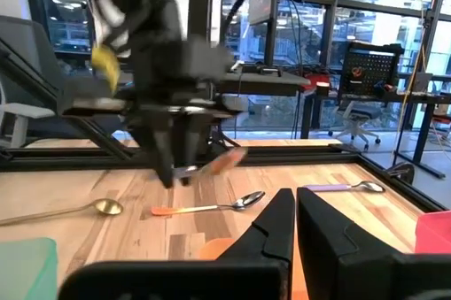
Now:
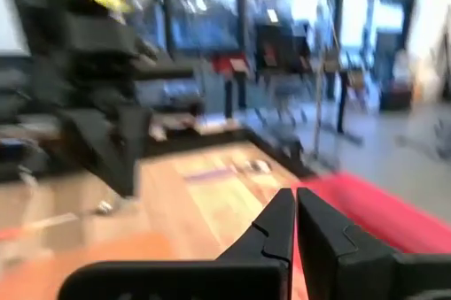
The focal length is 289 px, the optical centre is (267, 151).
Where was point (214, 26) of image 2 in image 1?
[300, 44]
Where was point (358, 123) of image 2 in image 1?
[438, 156]
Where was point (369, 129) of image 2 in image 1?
out of view
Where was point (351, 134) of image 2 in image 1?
[430, 166]
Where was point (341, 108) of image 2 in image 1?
[422, 138]
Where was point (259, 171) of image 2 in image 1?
[371, 190]
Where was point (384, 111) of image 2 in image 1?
out of view
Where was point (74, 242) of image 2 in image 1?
[220, 228]
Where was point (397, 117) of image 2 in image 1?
out of view
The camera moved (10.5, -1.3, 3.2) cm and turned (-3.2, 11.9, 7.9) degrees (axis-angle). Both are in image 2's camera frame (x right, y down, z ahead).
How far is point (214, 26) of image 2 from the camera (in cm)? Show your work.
In image 1: (300, 44)
Lens distortion: small
Corrected for the turn = (300, 44) rotated by (3.2, -11.9, -7.9) degrees = (223, 25)
Shift in x = 223 - 214 = 9 px, too small to triangulate
Depth by eye ≈ 336.4 cm
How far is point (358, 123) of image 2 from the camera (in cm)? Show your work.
In image 1: (438, 156)
Lens distortion: small
Corrected for the turn = (438, 156) rotated by (3.2, -11.9, -7.9) degrees = (363, 123)
Shift in x = 363 - 358 = 5 px, too small to triangulate
Depth by eye ≈ 388.1 cm
